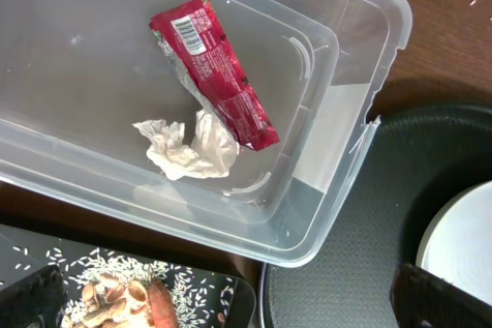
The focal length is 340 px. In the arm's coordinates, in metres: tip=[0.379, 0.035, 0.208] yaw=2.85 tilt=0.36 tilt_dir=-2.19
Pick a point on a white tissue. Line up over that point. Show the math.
White tissue: at (202, 161)
Spot straight below the gripper: (203, 178)
Error right in the image ≈ -0.002 m
Error up in the image ≈ 0.014 m
Image right, in the arm's axes = (cos(yaw), sin(yaw)) = (cos(2.85), sin(2.85)) = (-0.958, 0.287)
Image up, in the arm's axes = (-sin(yaw), cos(yaw)) = (-0.287, -0.958)
Move = error right × image right + error up × image up = -0.002 × (-0.958, 0.287) + 0.014 × (-0.287, -0.958) = (-0.002, -0.014) m
New position = tip + move = (0.379, 0.035) + (-0.002, -0.014) = (0.377, 0.021) m
Length of the move = √((-0.002)² + (-0.014)²) = 0.014 m
Lined up already (within 0.02 m)? 0.014 < 0.02, so yes
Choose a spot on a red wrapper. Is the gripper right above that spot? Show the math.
Red wrapper: at (187, 29)
Spot straight below the gripper: (203, 178)
Error right in the image ≈ -0.013 m
Error up in the image ≈ 0.120 m
Image right, in the arm's axes = (cos(yaw), sin(yaw)) = (cos(2.85), sin(2.85)) = (-0.958, 0.287)
Image up, in the arm's axes = (-sin(yaw), cos(yaw)) = (-0.287, -0.958)
Move = error right × image right + error up × image up = -0.013 × (-0.958, 0.287) + 0.120 × (-0.287, -0.958) = (-0.022, -0.119) m
New position = tip + move = (0.379, 0.035) + (-0.022, -0.119) = (0.357, -0.084) m
Length of the move = √((-0.022)² + (-0.119)²) = 0.121 m
Lined up (within 0.02 m)? 0.121 ≥ 0.02, so no
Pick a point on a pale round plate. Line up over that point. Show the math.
Pale round plate: at (491, 243)
Spot straight below the gripper: (203, 178)
Error right in the image ≈ 0.306 m
Error up in the image ≈ -0.079 m
Image right, in the arm's axes = (cos(yaw), sin(yaw)) = (cos(2.85), sin(2.85)) = (-0.958, 0.287)
Image up, in the arm's axes = (-sin(yaw), cos(yaw)) = (-0.287, -0.958)
Move = error right × image right + error up × image up = 0.306 × (-0.958, 0.287) + (-0.079) × (-0.287, -0.958) = (-0.270, 0.164) m
New position = tip + move = (0.379, 0.035) + (-0.270, 0.164) = (0.109, 0.199) m
Length of the move = √((-0.270)² + 0.164²) = 0.316 m
Lined up already (within 0.02 m)? 0.316 ≥ 0.02, so no
